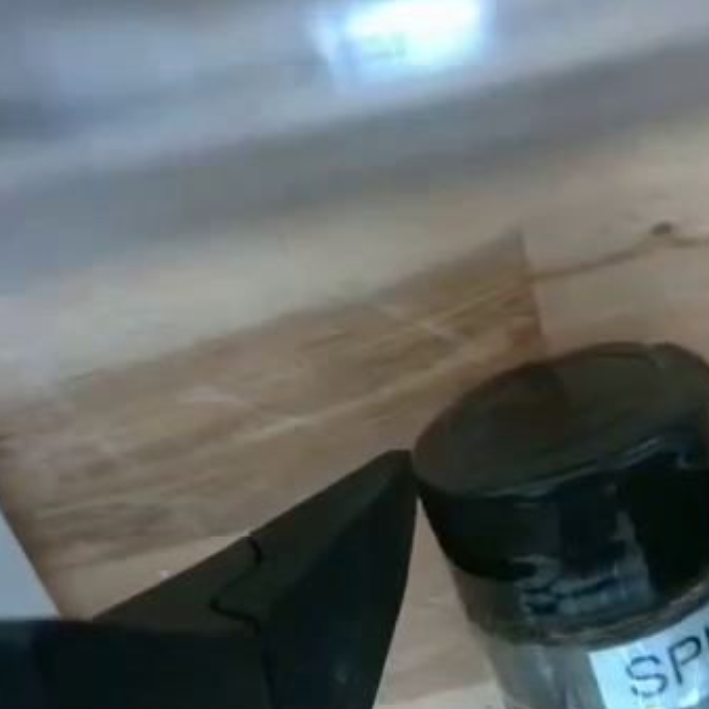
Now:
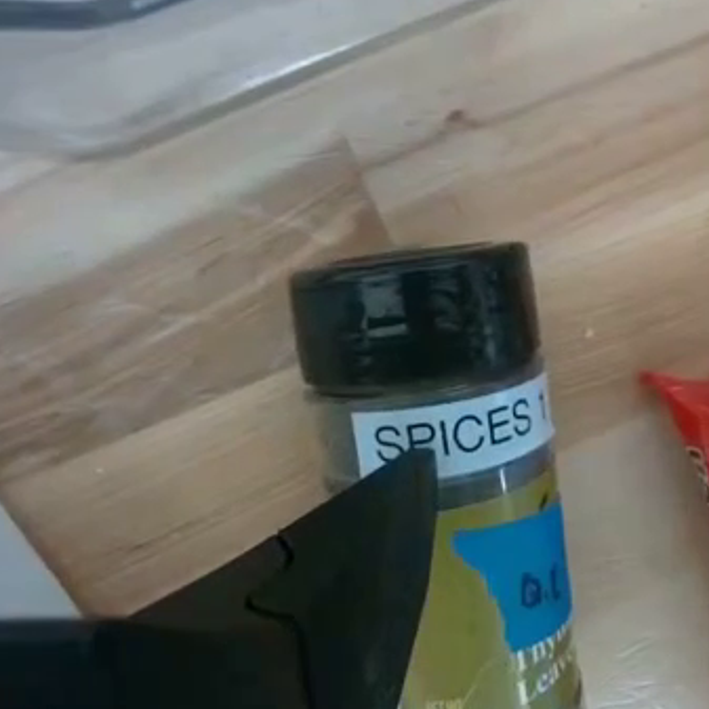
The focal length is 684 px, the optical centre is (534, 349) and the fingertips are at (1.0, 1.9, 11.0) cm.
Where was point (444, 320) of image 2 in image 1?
[625, 549]
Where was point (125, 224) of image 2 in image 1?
[234, 298]
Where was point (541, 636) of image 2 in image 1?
out of view
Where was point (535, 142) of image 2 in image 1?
out of view
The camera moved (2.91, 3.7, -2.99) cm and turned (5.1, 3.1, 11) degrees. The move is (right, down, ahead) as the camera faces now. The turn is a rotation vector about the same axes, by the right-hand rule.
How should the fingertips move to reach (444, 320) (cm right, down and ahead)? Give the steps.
Match in image 1: (625, 549)
Lens distortion: small
Corrected for the turn = (625, 549) rotated by (-5.1, -3.1, -11) degrees = (633, 597)
Shift in y = 597 - 320 = 277 px
Pixels from centre = 597 - 349 = 248 px
Depth = (focal length · move down - pixels from centre · move ahead) / shift = (684 · 3.7 - 248 · (-2.99)) / 277 = (2530.8 - (-741.52)) / 277 = 3272.32 / 277 = 11.8 cm
Right of the camera = (x - centre x) · depth / focal length = (444 - 534) · 11.8 / 684 = -1.6 cm
Down from the camera = (y - centre y) · depth / focal length = (320 - 349) · 11.8 / 684 = -0.5 cm
Offset = (right, down, depth) - fingertips = (-1.6, -0.5, 11.8) - (1.0, 1.9, 11.0) = (-2.6, -2.4, 0.8) cm
Between the fingers? no
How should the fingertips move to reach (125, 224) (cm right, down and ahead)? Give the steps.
Match in image 1: (234, 298)
Lens distortion: small
Corrected for the turn = (234, 298) rotated by (-5.1, -3.1, -11) degrees = (190, 421)
Shift in y = 421 - 224 = 197 px
Pixels from centre = 421 - 349 = 72 px
Depth = (focal length · move down - pixels from centre · move ahead) / shift = (684 · 3.7 - 72 · (-2.99)) / 197 = (2530.8 - (-215.28)) / 197 = 2746.08 / 197 = 13.9 cm
Right of the camera = (x - centre x) · depth / focal length = (125 - 534) · 13.9 / 684 = -8.3 cm
Down from the camera = (y - centre y) · depth / focal length = (224 - 349) · 13.9 / 684 = -2.5 cm
Offset = (right, down, depth) - fingertips = (-8.3, -2.5, 13.9) - (1.0, 1.9, 11.0) = (-9.3, -4.4, 2.9) cm
Between the fingers? no
